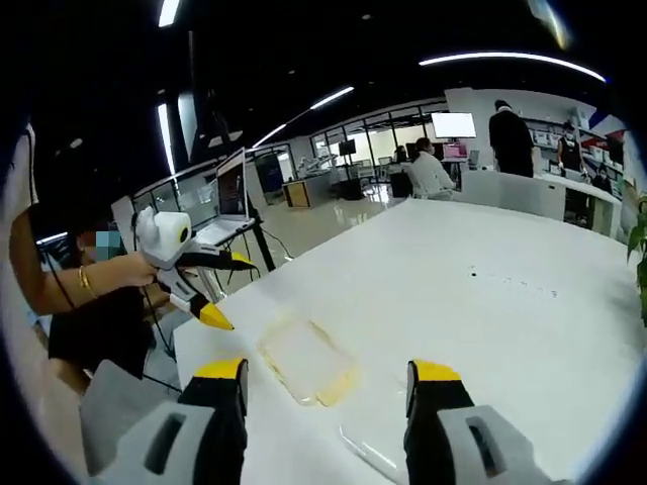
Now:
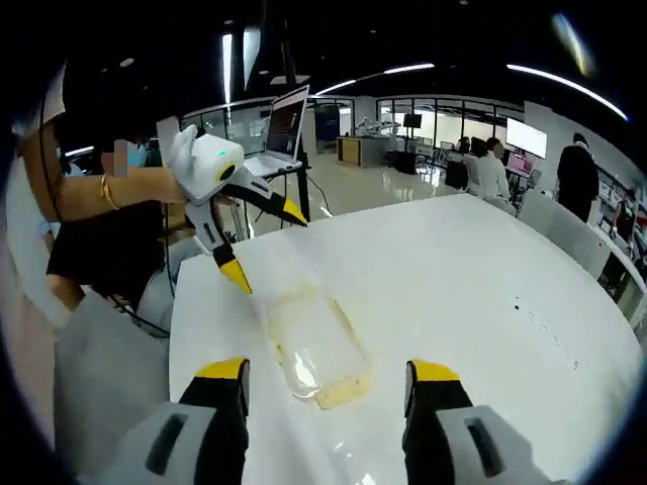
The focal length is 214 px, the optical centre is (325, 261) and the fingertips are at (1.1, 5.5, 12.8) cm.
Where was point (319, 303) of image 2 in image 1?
[300, 328]
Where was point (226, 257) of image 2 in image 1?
[201, 302]
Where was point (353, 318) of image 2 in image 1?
[330, 331]
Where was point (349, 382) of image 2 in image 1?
[339, 379]
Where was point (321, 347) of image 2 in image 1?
[310, 359]
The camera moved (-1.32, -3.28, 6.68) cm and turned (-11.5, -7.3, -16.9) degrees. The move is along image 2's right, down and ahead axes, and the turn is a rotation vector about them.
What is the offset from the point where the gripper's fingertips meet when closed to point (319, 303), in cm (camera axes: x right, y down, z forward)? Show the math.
Same point in image 1: (300, 328)
Lens distortion: too large to triangulate
Estimated depth ≈ 34.0 cm
Right of the camera ≈ -1.0 cm
Down from the camera ≈ 6.9 cm
From the fingertips = (right, down, depth) - fingertips = (-1.0, 6.9, 34.0) - (1.1, 5.5, 12.8) = (-2.1, 1.4, 21.2) cm
Would the fingertips close on that exact spot? no
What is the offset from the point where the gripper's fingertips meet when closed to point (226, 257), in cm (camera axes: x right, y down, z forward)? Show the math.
Same point in image 1: (201, 302)
Lens distortion: too large to triangulate
Estimated depth ≈ 23.9 cm
Right of the camera ≈ -12.0 cm
Down from the camera ≈ -0.5 cm
From the fingertips = (right, down, depth) - fingertips = (-12.0, -0.5, 23.9) - (1.1, 5.5, 12.8) = (-13.1, -6.0, 11.1) cm
Would the fingertips close on that exact spot? no
